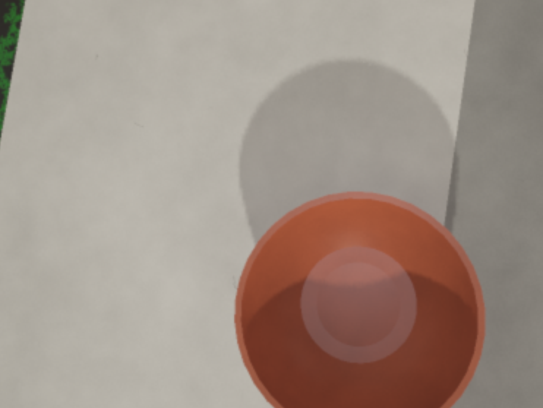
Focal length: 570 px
The camera is separated from the bowl at <359, 318> by 28.1 centimeters.
Point <479, 28> has a depth from the camera of 27.9 centimeters.
Point <167, 125> lies at a distance from the bowl at <359, 318> of about 14.1 centimeters.
Point <81, 228> sits 31.1 centimeters from the camera.
Of the two, point <158, 263> and point <426, 237>, the farther is point <158, 263>.
The camera sees point <73, 240> at a depth of 31.1 centimeters.
Measured from the camera, point <167, 125> is 30.5 centimeters away.
The segment joining point <234, 103> and point <81, 228> has a length of 10.6 centimeters.
